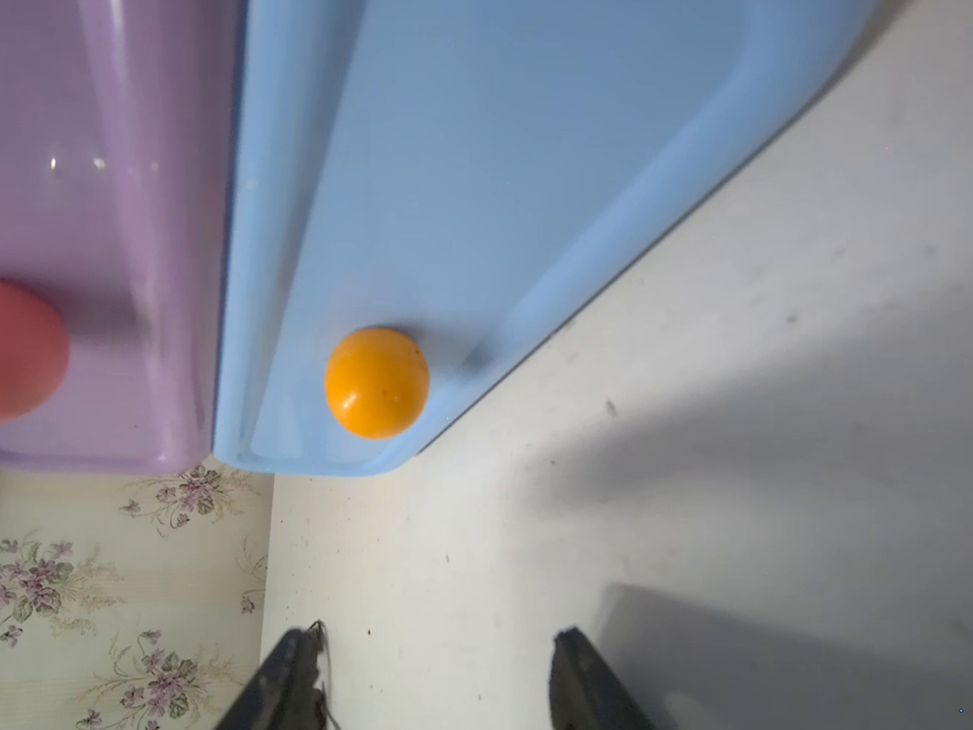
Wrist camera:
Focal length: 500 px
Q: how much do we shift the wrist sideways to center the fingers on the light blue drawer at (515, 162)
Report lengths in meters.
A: 0.012 meters right.
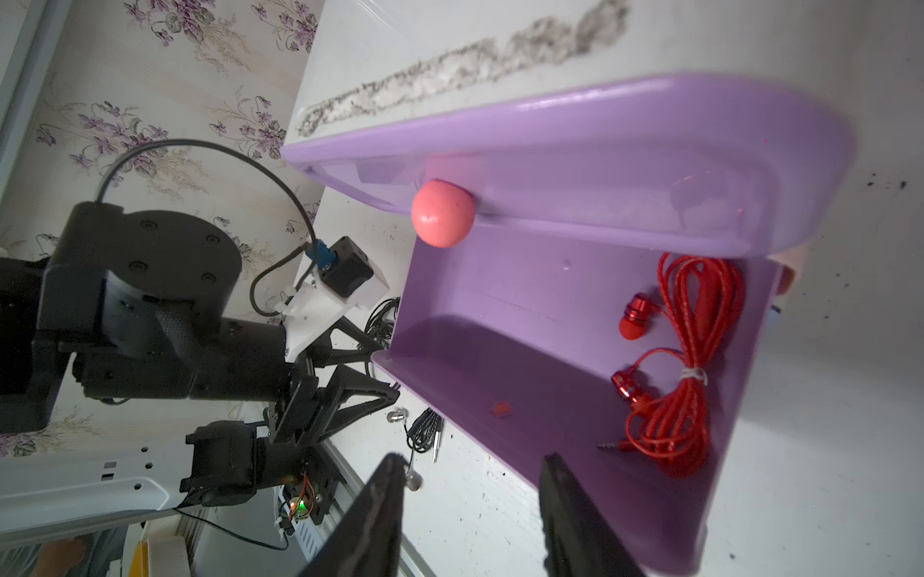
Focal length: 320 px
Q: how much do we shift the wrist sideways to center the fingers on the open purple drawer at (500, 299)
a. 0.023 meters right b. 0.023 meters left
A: a
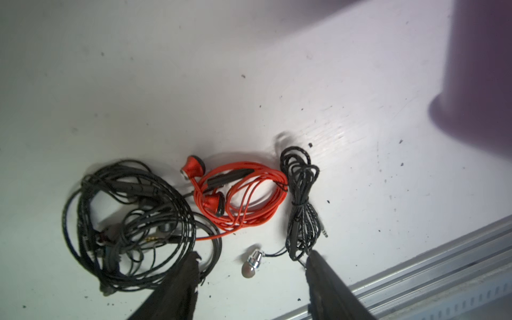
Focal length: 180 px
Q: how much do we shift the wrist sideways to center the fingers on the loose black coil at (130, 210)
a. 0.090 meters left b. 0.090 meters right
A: a
